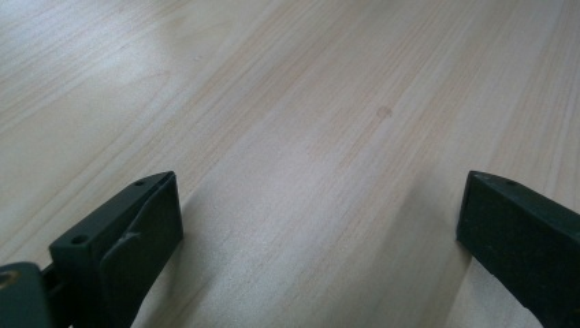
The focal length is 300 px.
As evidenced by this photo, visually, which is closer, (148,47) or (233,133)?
(233,133)

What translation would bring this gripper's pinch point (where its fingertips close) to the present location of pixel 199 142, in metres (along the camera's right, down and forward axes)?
(-0.045, -0.016, 0.004)

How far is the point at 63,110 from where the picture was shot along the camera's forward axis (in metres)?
0.124

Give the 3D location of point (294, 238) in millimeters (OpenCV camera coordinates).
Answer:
(2, 25, 101)

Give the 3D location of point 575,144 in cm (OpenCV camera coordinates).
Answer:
(11.4, -0.8, 11.8)

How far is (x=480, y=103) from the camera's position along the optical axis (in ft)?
0.417

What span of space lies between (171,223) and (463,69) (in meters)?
0.139

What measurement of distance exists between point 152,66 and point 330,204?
101 millimetres

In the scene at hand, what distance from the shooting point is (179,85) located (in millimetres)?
130

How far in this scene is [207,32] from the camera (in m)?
0.145

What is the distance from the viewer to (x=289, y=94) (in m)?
0.128

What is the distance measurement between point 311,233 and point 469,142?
7.4 cm

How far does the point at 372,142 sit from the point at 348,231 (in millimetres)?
38

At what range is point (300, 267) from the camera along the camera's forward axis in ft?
0.317

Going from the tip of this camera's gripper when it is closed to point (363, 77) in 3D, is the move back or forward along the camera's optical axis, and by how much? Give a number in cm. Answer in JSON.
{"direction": "forward", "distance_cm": 1.9}

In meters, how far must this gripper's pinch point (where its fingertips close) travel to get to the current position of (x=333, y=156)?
0.013

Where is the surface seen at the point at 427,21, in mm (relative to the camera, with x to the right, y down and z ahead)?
(70, -73, 150)

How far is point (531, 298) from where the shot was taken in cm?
6.7

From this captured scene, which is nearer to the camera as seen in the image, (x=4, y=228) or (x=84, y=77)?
(x=4, y=228)

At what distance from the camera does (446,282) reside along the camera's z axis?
0.095 m

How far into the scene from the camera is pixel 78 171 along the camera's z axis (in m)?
0.111

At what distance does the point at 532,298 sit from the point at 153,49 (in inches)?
6.43

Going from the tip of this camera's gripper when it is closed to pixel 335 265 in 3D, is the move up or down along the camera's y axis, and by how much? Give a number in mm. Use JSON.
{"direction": "down", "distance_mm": 26}

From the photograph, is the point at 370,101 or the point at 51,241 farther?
the point at 370,101

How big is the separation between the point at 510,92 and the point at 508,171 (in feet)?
0.135
